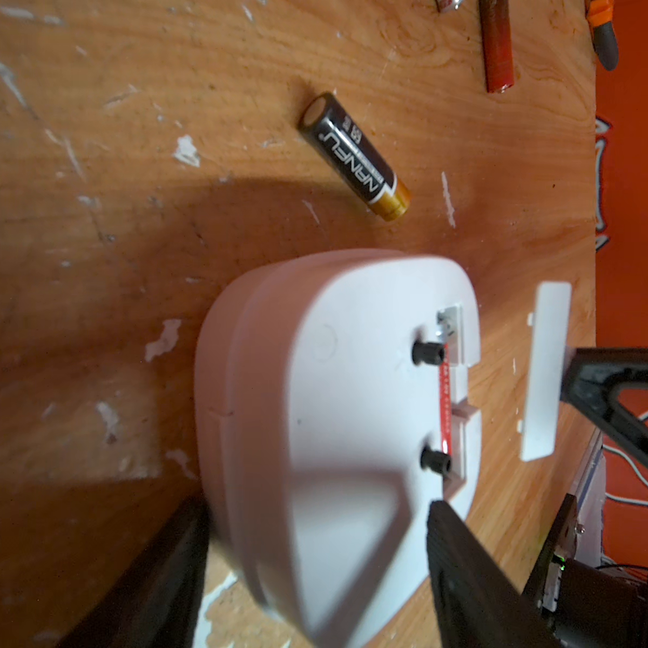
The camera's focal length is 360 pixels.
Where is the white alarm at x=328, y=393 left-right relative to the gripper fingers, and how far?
right by 2 mm
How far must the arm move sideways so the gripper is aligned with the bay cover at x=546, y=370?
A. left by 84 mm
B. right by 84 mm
B
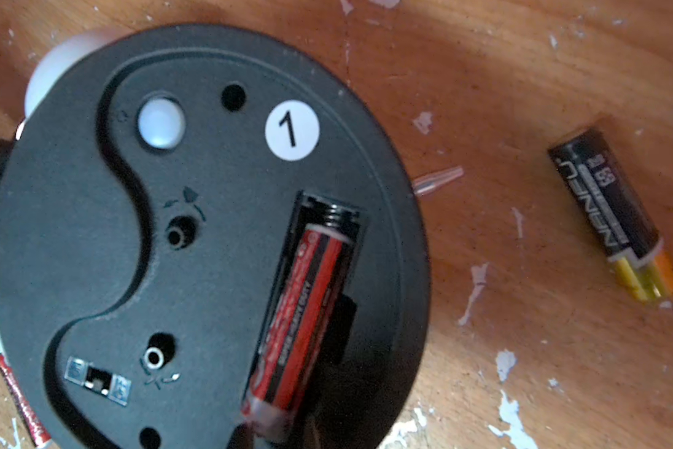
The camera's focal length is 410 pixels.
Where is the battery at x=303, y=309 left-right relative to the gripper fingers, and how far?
right by 4 mm
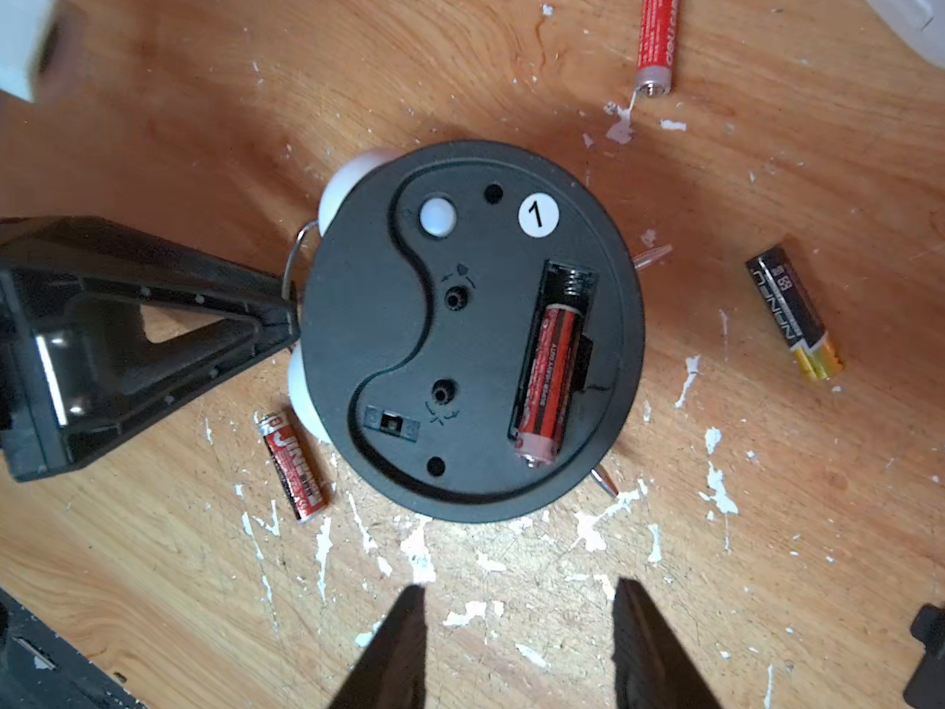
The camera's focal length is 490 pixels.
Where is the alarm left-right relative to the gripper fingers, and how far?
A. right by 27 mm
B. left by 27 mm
B
